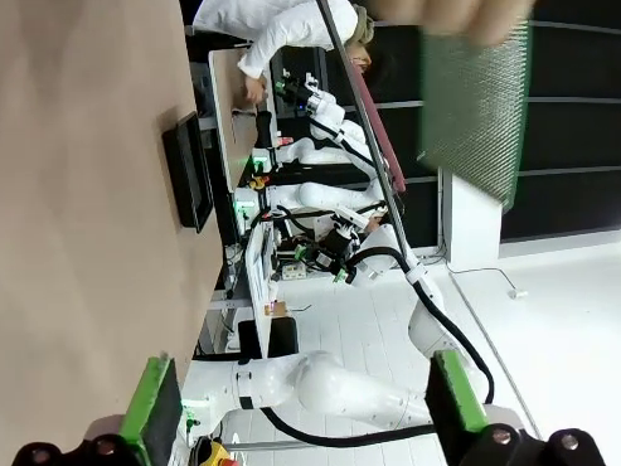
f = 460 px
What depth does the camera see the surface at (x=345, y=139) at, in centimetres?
193.4 centimetres

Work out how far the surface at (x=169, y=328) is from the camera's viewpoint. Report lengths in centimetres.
62.8 centimetres

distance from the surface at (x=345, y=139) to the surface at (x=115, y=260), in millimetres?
1565 millimetres

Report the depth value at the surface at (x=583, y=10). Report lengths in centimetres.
408.0 centimetres

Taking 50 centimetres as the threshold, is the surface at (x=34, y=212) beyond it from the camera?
no

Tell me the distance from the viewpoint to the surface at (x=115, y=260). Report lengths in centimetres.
47.6 centimetres

